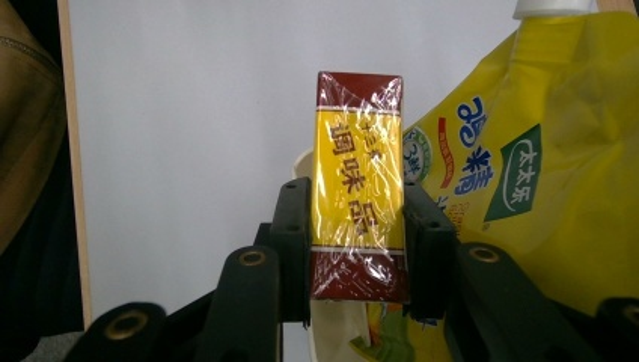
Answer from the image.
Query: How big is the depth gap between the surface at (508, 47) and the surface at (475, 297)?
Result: Roughly 7.0 cm
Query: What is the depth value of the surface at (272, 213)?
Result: Roughly 26.7 cm
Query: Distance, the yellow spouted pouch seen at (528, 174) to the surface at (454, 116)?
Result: Roughly 6.1 cm
